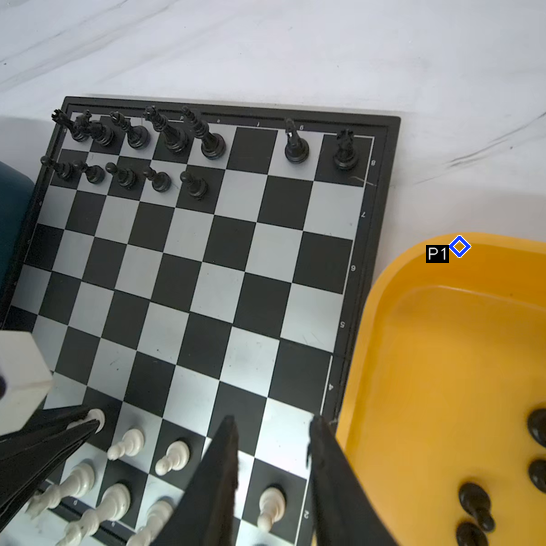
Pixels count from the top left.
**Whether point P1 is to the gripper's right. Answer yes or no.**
Yes.

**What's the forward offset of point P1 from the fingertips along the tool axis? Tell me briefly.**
Still 7.5 centimetres.

